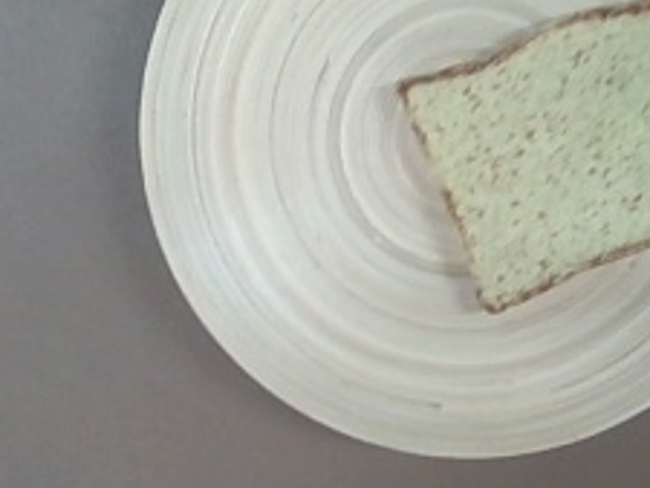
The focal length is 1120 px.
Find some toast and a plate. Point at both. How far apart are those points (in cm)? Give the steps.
Toast: at (585, 151), depth ≈ 51.2 cm
Plate: at (304, 194), depth ≈ 53.6 cm
Difference in the image plane ≈ 13.0 cm
Depth difference = 53.6 − 51.2 = 2.4 cm
Straight-line distance = √(difference in the image plane² + depth difference²) = √(13.0² + 2.4²) = 13.2 cm
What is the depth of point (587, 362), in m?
0.546
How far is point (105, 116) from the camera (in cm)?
54.5
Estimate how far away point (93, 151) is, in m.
0.549
